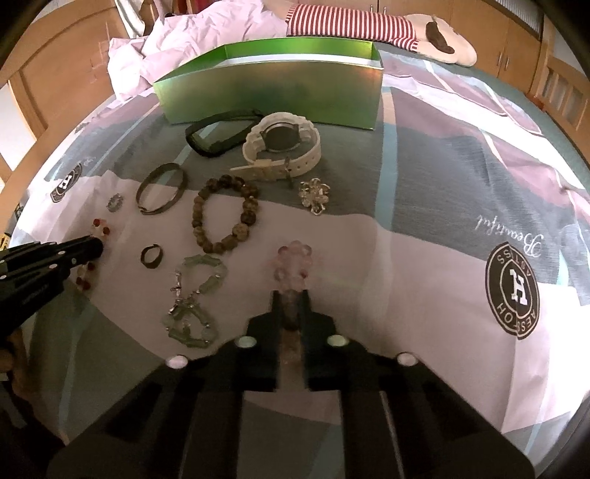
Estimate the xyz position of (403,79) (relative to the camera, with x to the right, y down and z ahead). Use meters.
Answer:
(0.212, -0.304, 0.313)

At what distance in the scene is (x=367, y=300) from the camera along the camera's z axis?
0.122m

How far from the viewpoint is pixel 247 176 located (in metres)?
0.176

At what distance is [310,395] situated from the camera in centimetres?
9.7

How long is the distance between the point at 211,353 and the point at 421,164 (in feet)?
0.741

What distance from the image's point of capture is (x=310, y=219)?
0.506 ft

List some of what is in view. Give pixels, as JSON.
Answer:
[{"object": "red-striped cushion", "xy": [351, 21]}]

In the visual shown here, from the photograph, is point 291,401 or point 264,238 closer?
point 291,401

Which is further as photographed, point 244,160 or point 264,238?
point 244,160

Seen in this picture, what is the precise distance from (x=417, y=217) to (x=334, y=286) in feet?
0.277

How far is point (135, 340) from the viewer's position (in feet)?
0.377

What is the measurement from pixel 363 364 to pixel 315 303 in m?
0.062

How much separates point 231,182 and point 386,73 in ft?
1.310

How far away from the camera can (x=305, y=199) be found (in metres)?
0.160

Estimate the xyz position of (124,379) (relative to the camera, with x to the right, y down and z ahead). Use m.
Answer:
(-0.113, 0.095, 0.099)

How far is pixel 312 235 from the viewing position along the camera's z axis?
14.8 cm

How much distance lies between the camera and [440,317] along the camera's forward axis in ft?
0.365

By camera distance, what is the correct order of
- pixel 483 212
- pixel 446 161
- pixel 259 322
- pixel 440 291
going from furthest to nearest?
pixel 446 161 → pixel 483 212 → pixel 440 291 → pixel 259 322
